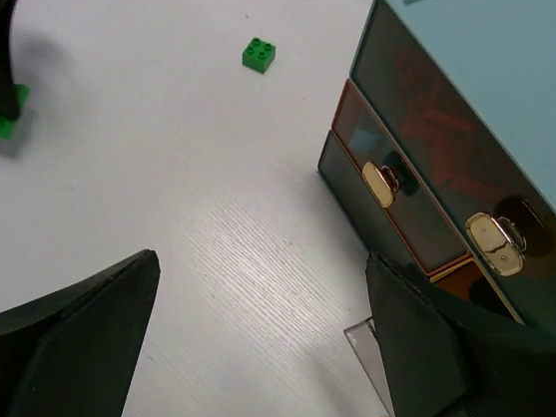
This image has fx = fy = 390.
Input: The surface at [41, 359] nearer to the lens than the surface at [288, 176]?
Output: Yes.
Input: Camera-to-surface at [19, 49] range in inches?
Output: 19.4
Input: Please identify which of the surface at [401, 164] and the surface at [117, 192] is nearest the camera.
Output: surface at [401, 164]
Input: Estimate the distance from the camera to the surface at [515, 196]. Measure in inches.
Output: 8.3
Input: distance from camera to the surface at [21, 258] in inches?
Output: 15.4
